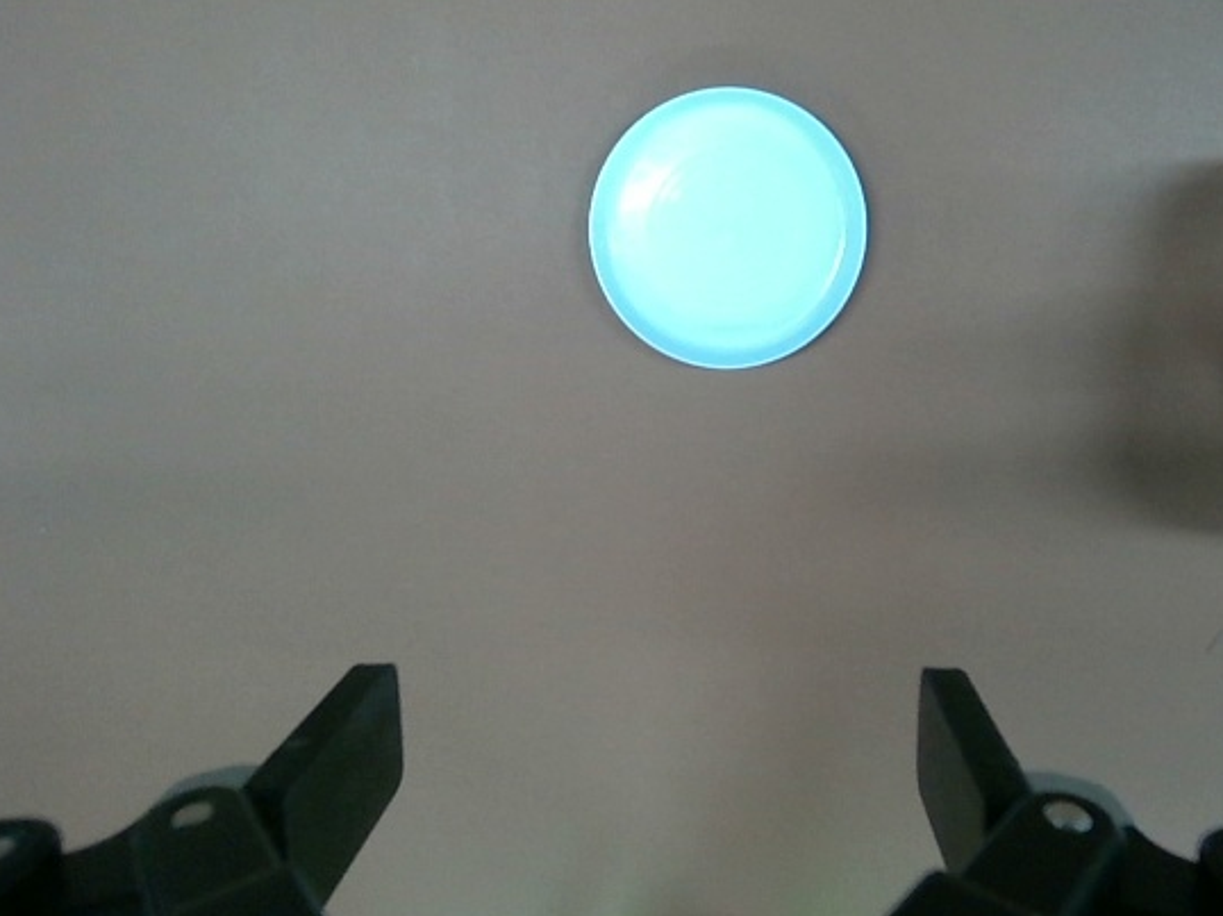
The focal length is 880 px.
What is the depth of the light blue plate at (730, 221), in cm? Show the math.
True span ≈ 18.5 cm
Edge pixels: (727, 87), (727, 367)
Span in the image = 367 - 87 = 280 px
Distance from the camera = focal length * true span / span in the image = 880 * 18.5 / 280 = 58.1 cm
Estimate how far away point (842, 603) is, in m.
0.65
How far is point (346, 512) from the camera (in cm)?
65.4
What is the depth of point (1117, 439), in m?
0.61
